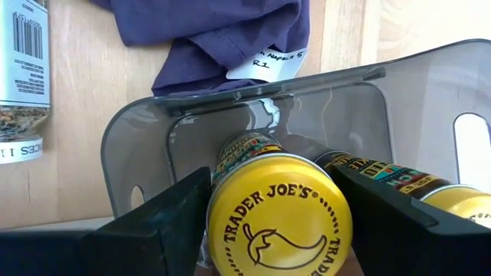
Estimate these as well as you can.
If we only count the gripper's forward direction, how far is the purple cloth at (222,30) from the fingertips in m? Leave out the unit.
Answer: 0.070
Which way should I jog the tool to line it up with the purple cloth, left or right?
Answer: left
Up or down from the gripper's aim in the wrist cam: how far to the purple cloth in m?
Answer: up 0.064
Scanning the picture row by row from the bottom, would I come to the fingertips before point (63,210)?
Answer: no
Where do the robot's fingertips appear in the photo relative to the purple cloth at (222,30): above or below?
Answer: below
